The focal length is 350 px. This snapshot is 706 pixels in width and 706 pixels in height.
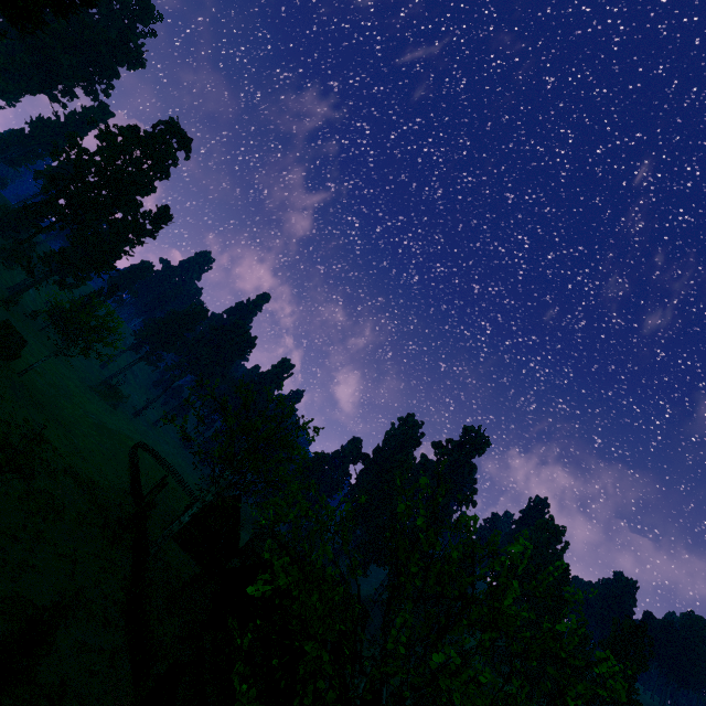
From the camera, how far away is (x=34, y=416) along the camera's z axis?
31.1 metres

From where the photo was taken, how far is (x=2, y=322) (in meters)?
32.7

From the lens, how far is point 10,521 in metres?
19.7

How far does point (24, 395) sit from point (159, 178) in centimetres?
5305

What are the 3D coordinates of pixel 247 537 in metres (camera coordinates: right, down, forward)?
(-23.22, 40.73, 77.81)

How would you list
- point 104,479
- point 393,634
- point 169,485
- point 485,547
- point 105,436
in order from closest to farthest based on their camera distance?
point 393,634
point 485,547
point 104,479
point 105,436
point 169,485

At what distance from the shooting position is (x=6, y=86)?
73.9 m

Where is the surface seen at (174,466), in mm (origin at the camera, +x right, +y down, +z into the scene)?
(-39145, 24844, 77562)

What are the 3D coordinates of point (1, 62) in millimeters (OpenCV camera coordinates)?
(-71600, -59236, 71938)

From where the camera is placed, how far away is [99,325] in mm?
36094

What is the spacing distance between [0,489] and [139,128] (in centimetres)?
6674

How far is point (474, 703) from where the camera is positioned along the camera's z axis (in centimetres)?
559

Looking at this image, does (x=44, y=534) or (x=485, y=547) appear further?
(x=44, y=534)

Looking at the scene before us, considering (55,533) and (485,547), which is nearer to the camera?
(485,547)

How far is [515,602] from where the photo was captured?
74562 mm

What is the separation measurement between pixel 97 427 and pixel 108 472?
15810 millimetres

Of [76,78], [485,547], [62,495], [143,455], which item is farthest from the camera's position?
[76,78]

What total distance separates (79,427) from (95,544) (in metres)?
24.3

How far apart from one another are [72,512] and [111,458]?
2052 cm

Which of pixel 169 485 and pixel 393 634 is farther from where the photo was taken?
pixel 169 485

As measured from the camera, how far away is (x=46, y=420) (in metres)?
33.0

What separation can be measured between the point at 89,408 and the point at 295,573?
64033 millimetres

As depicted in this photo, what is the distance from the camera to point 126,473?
42.8m
